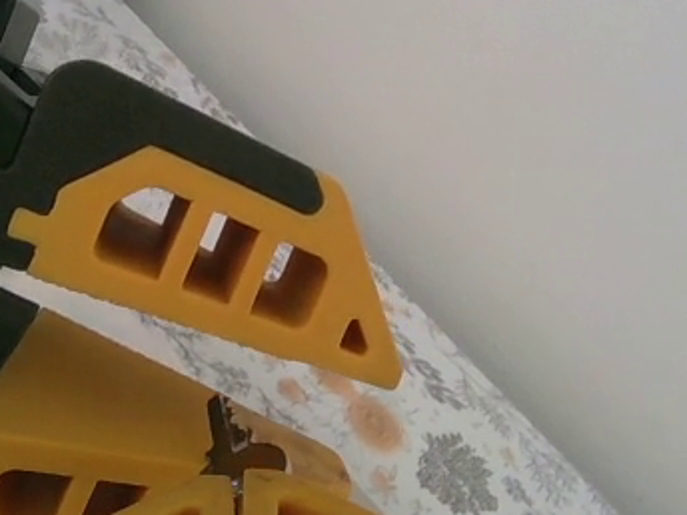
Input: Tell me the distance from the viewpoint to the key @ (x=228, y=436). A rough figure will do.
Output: 12 centimeters from the camera.
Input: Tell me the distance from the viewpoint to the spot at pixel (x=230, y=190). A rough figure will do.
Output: 10 centimeters from the camera.
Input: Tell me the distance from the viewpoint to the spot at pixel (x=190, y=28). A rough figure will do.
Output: 76 centimeters from the camera.
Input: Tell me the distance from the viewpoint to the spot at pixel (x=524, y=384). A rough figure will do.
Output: 63 centimeters from the camera.
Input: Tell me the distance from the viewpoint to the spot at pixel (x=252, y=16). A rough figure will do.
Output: 71 centimeters from the camera.
